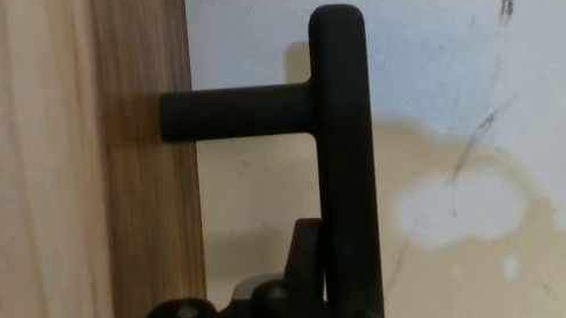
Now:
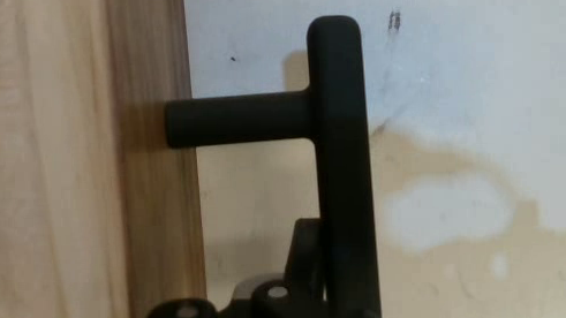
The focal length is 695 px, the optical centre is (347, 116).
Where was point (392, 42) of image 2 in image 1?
[504, 28]
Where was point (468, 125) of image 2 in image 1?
out of view
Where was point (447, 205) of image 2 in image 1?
[558, 200]
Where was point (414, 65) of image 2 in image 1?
[526, 53]
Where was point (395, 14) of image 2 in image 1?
out of view
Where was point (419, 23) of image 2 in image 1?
[531, 10]
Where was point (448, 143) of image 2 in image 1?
[561, 135]
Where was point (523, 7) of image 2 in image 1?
out of view
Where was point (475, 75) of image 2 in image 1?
out of view
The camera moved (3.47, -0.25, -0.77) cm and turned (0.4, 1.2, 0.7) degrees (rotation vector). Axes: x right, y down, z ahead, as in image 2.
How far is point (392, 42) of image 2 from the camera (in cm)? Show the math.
Same point in image 1: (504, 28)
Lens distortion: small
Corrected for the turn = (504, 28) rotated by (-0.4, -1.2, -0.7) degrees = (488, 31)
Shift in x = 488 - 392 = 96 px
Pixels from centre = 488 - 347 = 141 px
Depth = (focal length · move right - pixels from centre · move ahead) / shift = (695 · 3.47 - 141 · (-0.77)) / 96 = (2411.65 - (-108.57)) / 96 = 2520.22 / 96 = 26.3 cm
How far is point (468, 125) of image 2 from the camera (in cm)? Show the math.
Same point in image 1: out of view, so can't triangulate
Depth ≈ 26.8 cm
